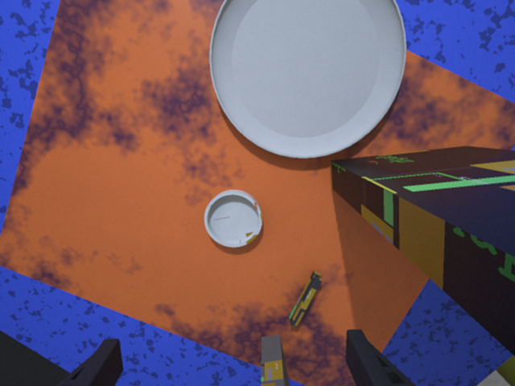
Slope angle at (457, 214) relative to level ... 90 deg
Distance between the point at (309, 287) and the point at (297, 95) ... 17.0 centimeters
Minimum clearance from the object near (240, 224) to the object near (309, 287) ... 6.6 centimeters
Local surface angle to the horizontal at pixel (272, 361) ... 90 deg
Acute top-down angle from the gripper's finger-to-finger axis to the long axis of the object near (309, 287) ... 65 deg
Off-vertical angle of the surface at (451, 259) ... 0 deg
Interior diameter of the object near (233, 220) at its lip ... 4.6 centimeters
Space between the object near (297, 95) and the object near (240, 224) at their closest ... 4.2 centimeters
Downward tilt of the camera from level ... 77 deg
